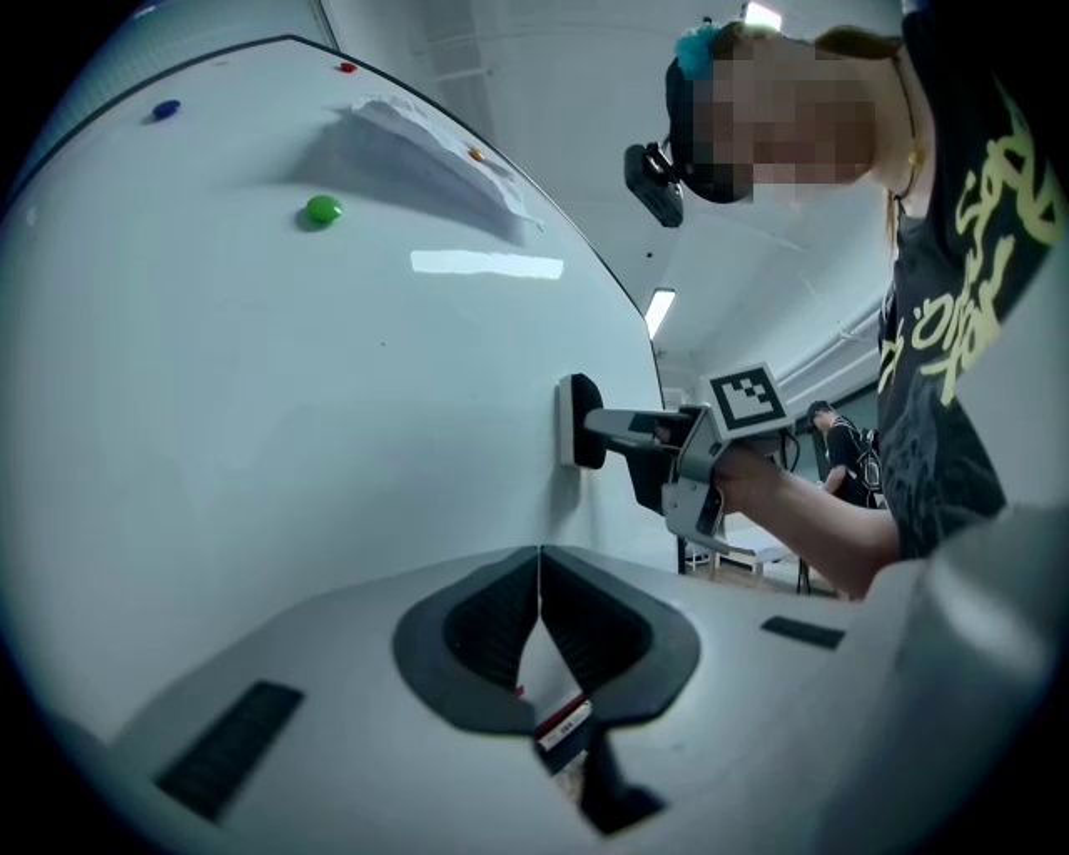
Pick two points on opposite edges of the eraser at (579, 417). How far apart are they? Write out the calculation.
Physical size ≈ 10.8 cm
Endpoints: (577, 374), (583, 468)
Size in pixels = √((583 − 577)² + (468 − 374)²) = 94 px
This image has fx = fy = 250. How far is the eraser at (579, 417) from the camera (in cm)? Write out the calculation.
Depth = focal length × physical size / size in pixels = 250 × 10.8 / 94 = 28.7 cm
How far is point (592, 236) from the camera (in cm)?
217.3
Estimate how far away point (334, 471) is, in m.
0.123
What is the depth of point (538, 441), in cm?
26.1
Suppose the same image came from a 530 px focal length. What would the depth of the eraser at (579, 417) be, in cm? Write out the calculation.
Depth = focal length × physical size / size in pixels = 530 × 10.8 / 94 = 60.9 cm
